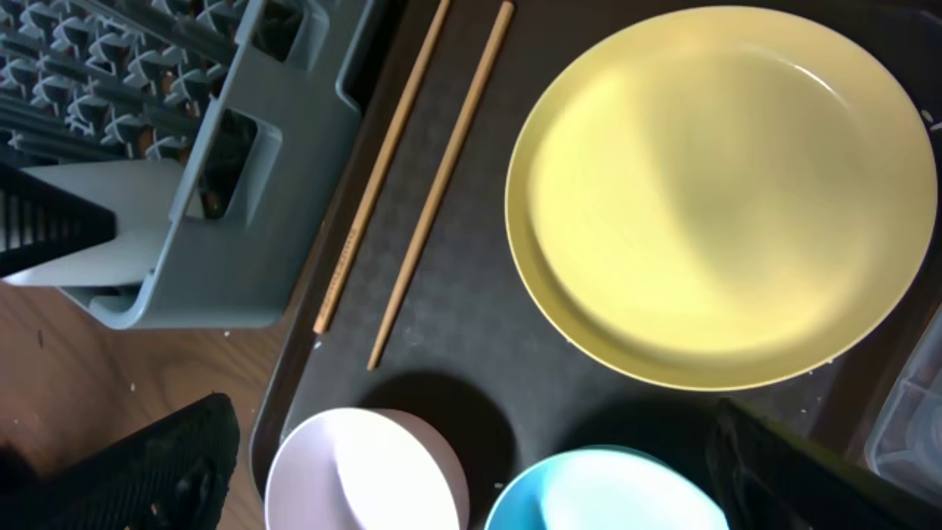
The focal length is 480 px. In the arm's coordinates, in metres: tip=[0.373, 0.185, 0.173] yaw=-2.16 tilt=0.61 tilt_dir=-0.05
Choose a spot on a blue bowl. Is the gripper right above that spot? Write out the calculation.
Blue bowl: pixel (599, 488)
Going straight down, the gripper lands at: (578, 354)
Error right in the image ≈ 0.010 m
Error up in the image ≈ -0.069 m
Image right, in the arm's axes = (cos(yaw), sin(yaw)) = (cos(-2.16), sin(-2.16)) = (-0.556, -0.831)
Image up, in the arm's axes = (-sin(yaw), cos(yaw)) = (0.831, -0.556)
Move = error right * image right + error up * image up = 0.010 * (-0.556, -0.831) + (-0.069) * (0.831, -0.556) = (-0.063, 0.030) m
New position = tip + move = (0.373, 0.185) + (-0.063, 0.030) = (0.310, 0.215) m
Distance to move = sqrt((-0.063)^2 + 0.030^2) = 0.070 m
Lined up (within 0.02 m)? 0.070 >= 0.02, so no
